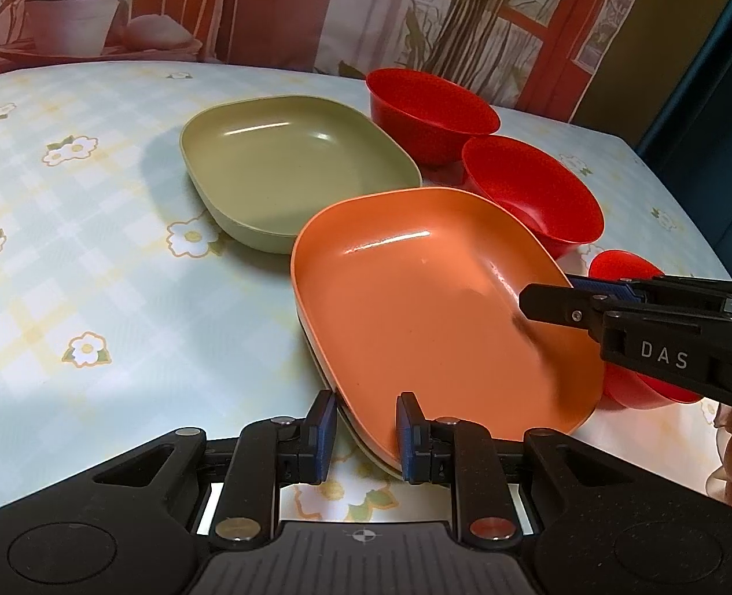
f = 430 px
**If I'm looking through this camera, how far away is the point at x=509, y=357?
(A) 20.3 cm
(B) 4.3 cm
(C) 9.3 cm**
A

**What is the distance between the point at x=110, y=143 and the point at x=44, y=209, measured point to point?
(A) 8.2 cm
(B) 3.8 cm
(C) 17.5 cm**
A

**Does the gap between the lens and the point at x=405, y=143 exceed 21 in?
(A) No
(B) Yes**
A

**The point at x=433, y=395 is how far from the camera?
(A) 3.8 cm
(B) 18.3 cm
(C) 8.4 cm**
B

